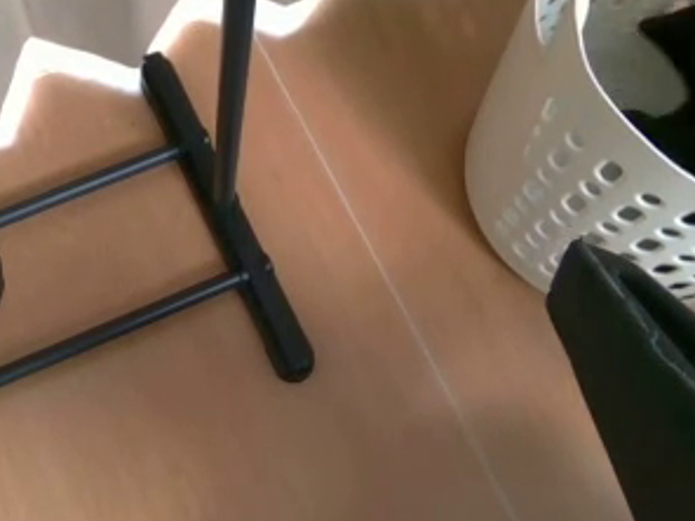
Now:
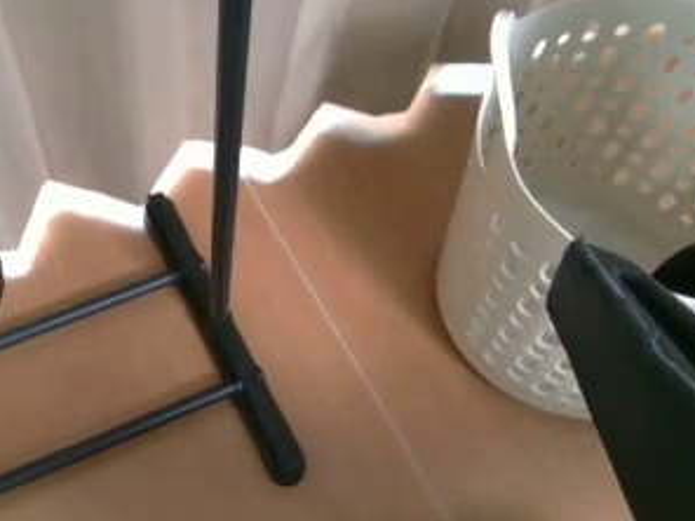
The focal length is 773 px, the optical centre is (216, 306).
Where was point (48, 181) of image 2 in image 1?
[30, 39]
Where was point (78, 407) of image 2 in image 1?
[71, 296]
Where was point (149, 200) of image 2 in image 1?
[145, 61]
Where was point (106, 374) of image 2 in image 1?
[101, 260]
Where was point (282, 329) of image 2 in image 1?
[293, 211]
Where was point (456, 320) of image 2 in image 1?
[485, 206]
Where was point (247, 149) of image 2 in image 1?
[260, 2]
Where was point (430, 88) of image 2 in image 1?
out of view
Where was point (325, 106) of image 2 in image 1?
out of view
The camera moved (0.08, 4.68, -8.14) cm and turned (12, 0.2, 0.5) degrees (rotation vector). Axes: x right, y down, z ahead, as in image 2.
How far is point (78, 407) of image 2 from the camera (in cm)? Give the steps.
Match in image 1: (71, 296)
Lens distortion: small
Corrected for the turn = (71, 296) rotated by (-12, -0.2, -0.5) degrees = (66, 461)
Shift in y = 461 - 407 = 54 px
Pixels from centre = 461 - 306 = 155 px
Depth = (focal length * move down - pixels from centre * move ahead) / shift = (773 * 4.68 - 155 * (-8.14)) / 54 = (3617.64 - (-1261.7)) / 54 = 4879.34 / 54 = 90.4 cm
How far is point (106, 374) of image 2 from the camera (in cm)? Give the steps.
Match in image 1: (101, 260)
Lens distortion: small
Corrected for the turn = (101, 260) rotated by (-12, -0.2, -0.5) degrees = (97, 424)
Shift in y = 424 - 374 = 50 px
Pixels from centre = 424 - 306 = 118 px
Depth = (focal length * move down - pixels from centre * move ahead) / shift = (773 * 4.68 - 118 * (-8.14)) / 50 = (3617.64 - (-960.52)) / 50 = 4578.16 / 50 = 91.6 cm
